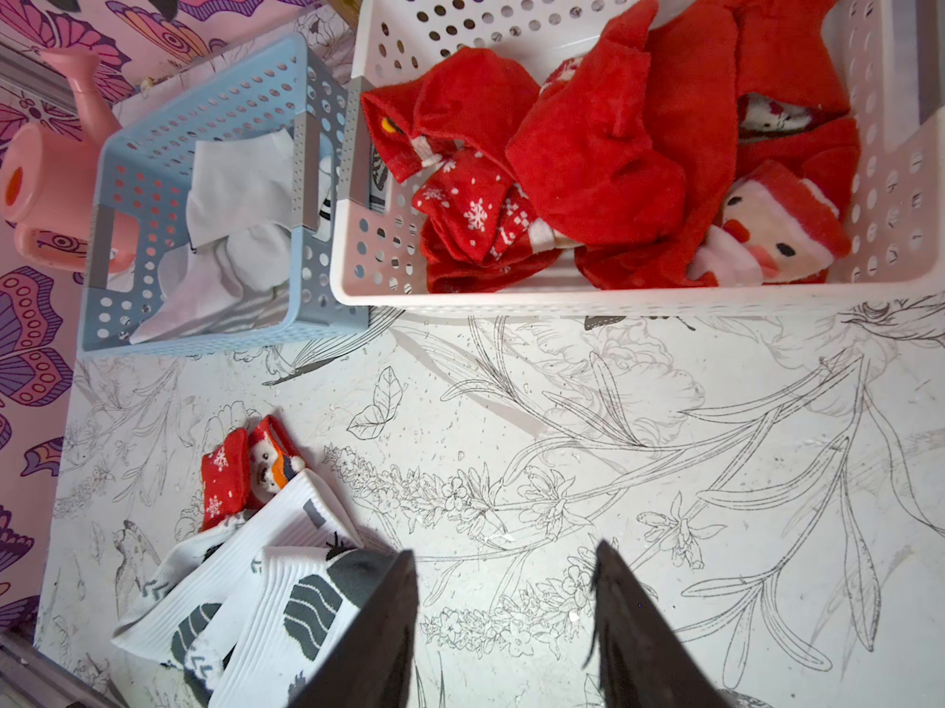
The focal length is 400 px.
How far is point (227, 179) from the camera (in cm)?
32.6
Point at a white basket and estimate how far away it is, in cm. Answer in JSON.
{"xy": [911, 75], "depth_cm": 16.2}
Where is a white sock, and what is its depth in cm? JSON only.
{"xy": [304, 517], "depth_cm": 32.6}
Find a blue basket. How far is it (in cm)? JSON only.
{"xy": [280, 89], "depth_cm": 34.0}
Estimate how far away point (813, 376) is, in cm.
21.5
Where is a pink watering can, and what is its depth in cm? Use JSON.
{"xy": [48, 170], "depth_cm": 37.9}
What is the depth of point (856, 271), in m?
0.194
